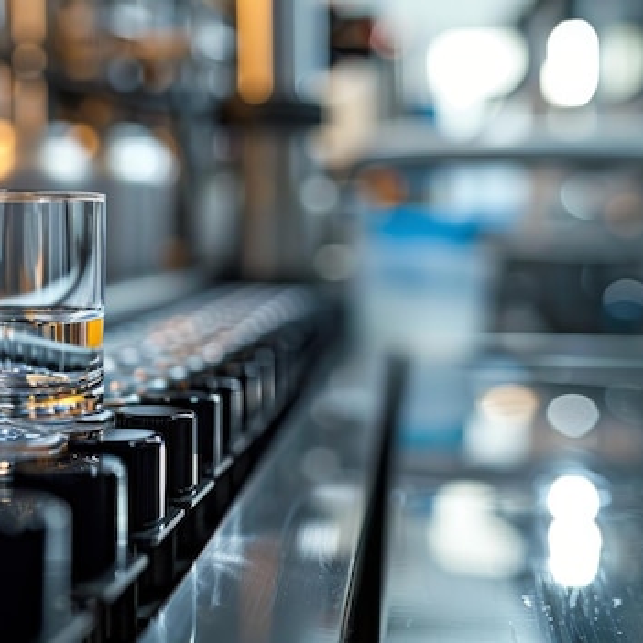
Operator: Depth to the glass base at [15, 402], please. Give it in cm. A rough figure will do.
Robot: 79
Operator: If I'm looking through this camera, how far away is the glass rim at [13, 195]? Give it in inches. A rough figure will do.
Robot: 32
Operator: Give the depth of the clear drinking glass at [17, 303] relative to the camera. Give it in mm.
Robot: 812
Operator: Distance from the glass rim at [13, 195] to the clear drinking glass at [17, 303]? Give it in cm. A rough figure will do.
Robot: 4
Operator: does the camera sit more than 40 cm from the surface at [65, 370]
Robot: Yes
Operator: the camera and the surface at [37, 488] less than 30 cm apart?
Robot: No
